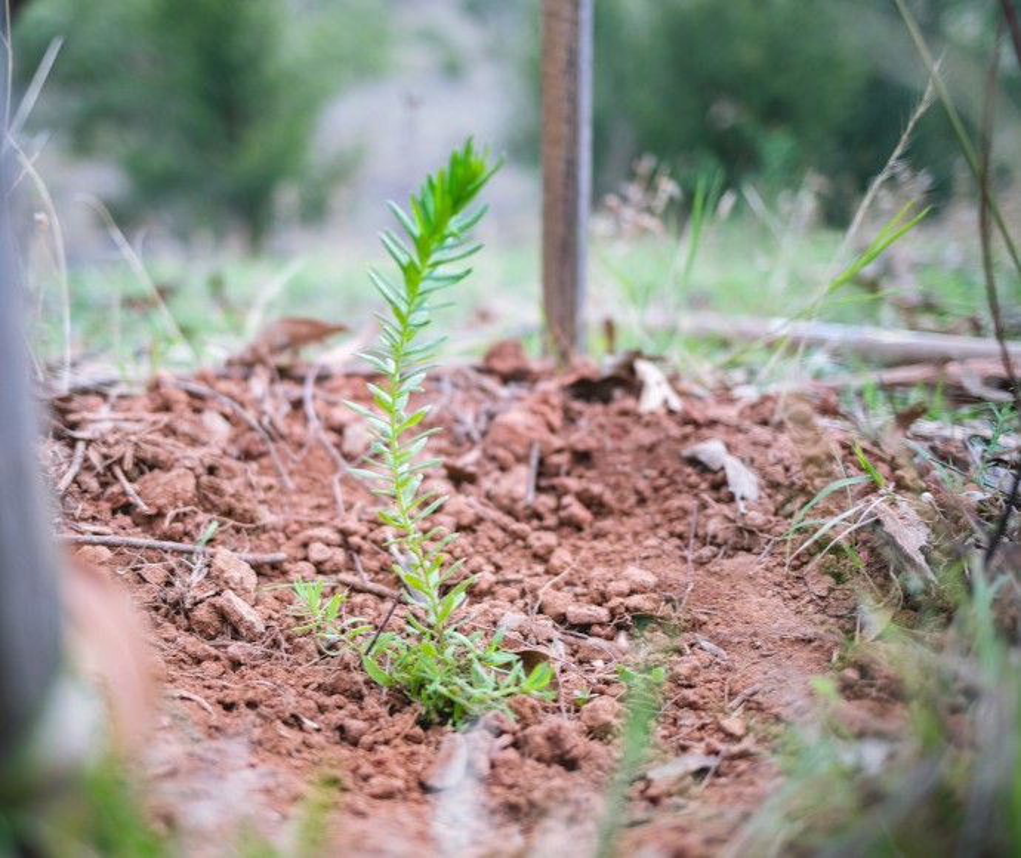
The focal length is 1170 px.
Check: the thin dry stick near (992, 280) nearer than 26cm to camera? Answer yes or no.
no
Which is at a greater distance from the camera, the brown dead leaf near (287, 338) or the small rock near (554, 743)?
Farther: the brown dead leaf
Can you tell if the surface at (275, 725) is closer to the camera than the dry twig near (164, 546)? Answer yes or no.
yes
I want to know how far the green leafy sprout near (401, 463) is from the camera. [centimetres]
Approximately 50.0cm.
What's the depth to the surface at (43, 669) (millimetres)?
Maybe 362mm.
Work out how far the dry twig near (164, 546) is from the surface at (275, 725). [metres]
Estimated: 0.132m.
